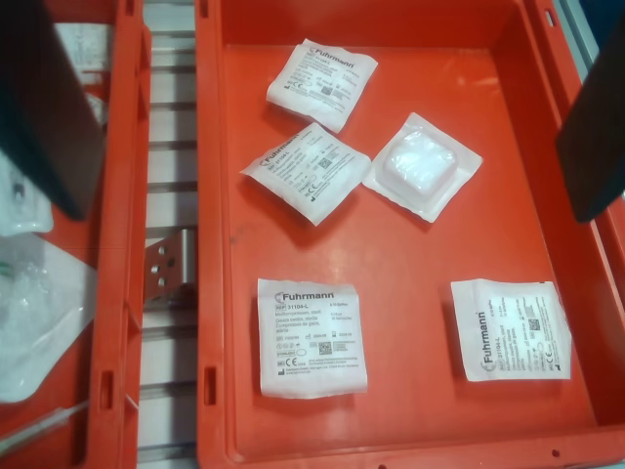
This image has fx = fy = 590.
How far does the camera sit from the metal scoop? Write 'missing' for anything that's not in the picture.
missing
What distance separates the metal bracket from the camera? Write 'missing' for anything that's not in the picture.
41.1 cm.
